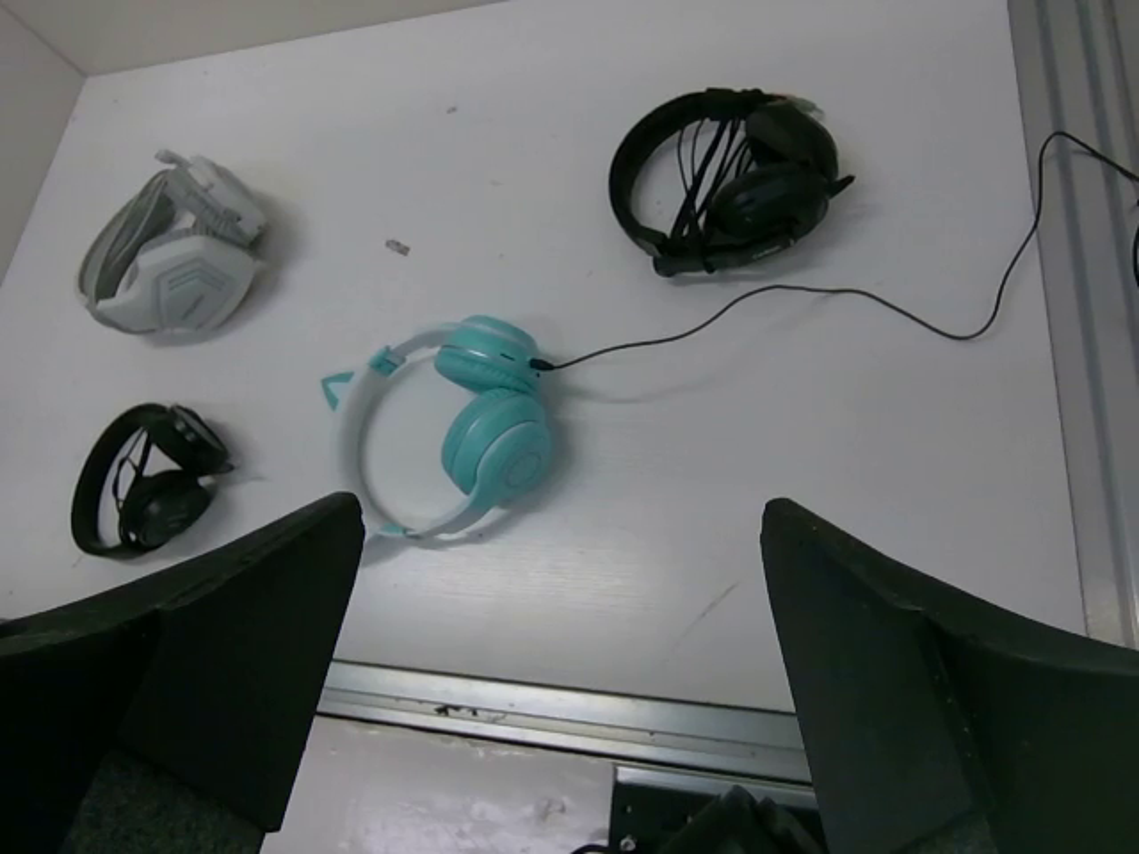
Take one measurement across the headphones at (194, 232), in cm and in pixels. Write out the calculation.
Physical span ≈ 18.8 cm
Edges: (124, 330), (236, 176)
Span in the image = √((236 − 124)² + (330 − 176)²) = 190 px
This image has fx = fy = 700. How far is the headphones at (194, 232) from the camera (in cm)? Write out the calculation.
Depth = focal length × physical span / span in the image = 700 × 18.8 / 190 = 69.3 cm
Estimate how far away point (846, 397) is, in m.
0.521
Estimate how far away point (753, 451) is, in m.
0.526
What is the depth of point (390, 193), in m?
0.713
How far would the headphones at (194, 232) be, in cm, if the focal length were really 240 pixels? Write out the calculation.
Depth = focal length × physical span / span in the image = 240 × 18.8 / 190 = 23.7 cm
